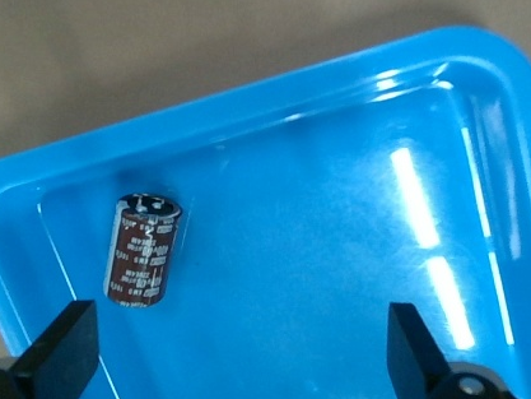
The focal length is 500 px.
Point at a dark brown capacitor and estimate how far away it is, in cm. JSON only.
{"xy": [144, 246], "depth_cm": 21.9}
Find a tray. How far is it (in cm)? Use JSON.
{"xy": [243, 105], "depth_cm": 20.1}
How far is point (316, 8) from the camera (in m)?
0.22
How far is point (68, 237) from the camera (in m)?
0.25
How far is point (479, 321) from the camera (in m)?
0.25
